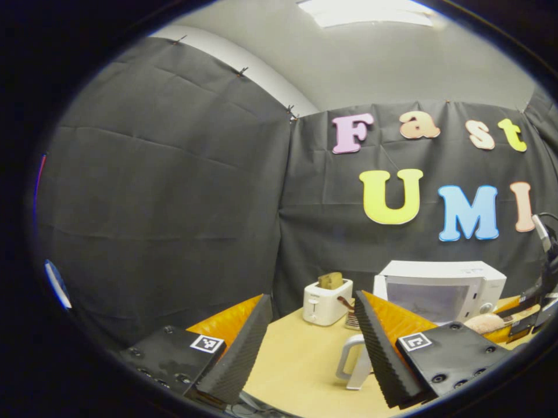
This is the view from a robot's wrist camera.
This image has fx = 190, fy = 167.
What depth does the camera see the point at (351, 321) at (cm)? 51.3cm
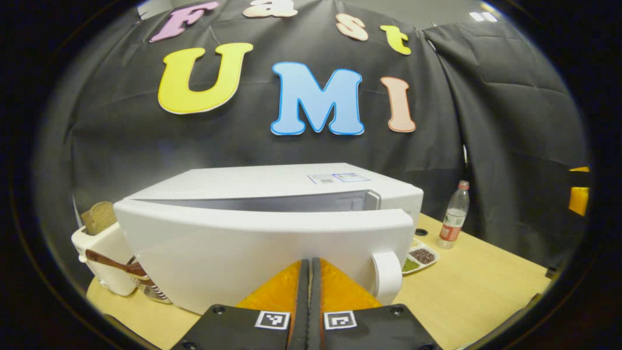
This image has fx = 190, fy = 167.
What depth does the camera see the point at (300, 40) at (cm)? 56.4cm
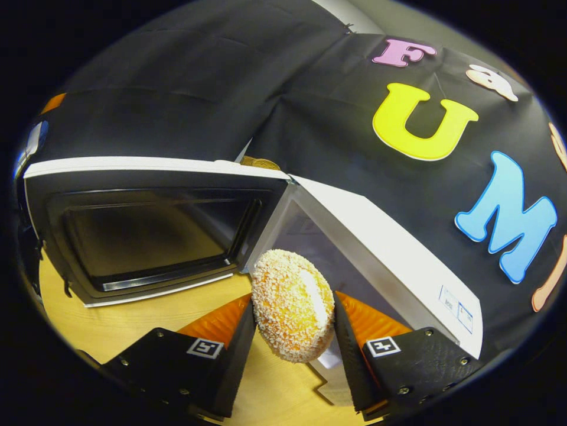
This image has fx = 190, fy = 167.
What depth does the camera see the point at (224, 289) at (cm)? 30.9cm
